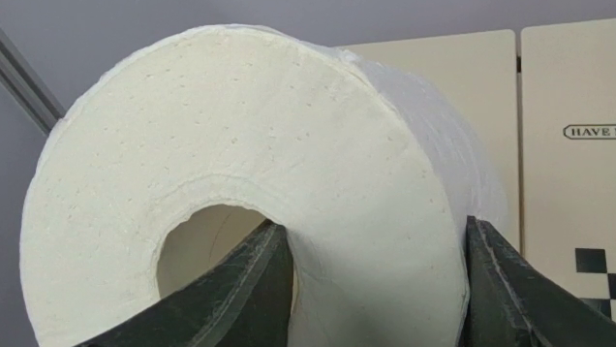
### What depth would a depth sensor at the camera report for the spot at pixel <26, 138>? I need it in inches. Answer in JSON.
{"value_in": 34.3}

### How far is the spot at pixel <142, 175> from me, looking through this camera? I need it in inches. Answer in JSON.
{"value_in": 5.5}

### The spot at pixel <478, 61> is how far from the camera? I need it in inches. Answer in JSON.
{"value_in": 14.1}

